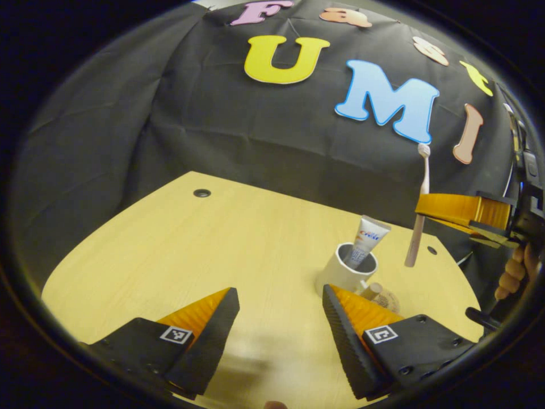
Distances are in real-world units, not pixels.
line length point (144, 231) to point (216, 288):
0.243 m
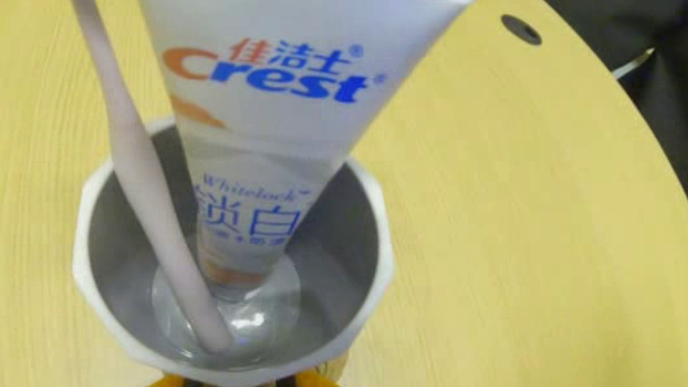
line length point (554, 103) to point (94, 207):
0.450 m
